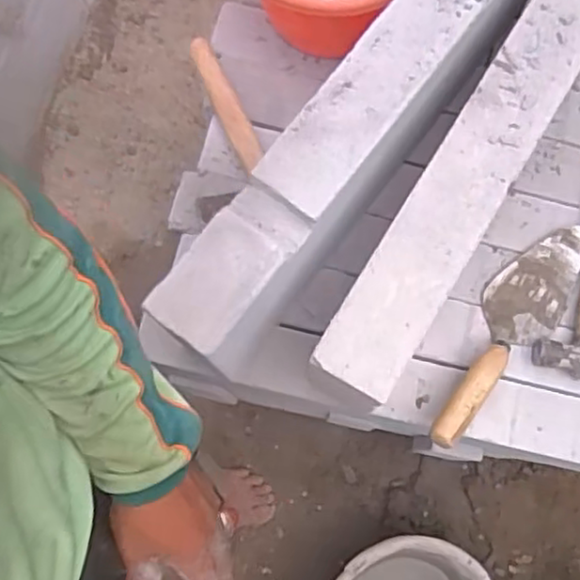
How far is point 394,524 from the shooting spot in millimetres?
1213

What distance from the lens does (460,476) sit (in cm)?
123.4

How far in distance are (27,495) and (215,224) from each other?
0.268 m

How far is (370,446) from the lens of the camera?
4.128 ft

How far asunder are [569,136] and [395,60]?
304 mm

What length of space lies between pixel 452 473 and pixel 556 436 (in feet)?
1.825

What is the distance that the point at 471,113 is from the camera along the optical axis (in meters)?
0.589

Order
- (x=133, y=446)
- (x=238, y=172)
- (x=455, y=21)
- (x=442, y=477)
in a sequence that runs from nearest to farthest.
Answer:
1. (x=133, y=446)
2. (x=455, y=21)
3. (x=238, y=172)
4. (x=442, y=477)

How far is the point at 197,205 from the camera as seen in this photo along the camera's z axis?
2.556 feet

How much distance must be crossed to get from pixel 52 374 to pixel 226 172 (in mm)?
397

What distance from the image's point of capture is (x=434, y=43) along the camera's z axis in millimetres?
605

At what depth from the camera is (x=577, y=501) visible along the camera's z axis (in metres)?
1.234

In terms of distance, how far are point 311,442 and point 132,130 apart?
73.6 cm

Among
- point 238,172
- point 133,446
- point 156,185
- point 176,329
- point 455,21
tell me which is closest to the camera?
point 133,446

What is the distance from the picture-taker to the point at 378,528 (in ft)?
3.994

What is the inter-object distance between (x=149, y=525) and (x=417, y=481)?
810mm

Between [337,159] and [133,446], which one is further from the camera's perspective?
[337,159]

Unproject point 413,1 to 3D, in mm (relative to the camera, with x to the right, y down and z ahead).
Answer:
(113, -260, 615)

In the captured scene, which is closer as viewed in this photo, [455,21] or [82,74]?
[455,21]

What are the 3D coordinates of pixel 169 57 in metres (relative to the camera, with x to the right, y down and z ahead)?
(-0.248, -0.488, 1.494)

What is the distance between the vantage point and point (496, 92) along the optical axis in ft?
1.943

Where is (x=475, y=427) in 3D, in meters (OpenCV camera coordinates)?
(0.207, 0.153, 0.719)
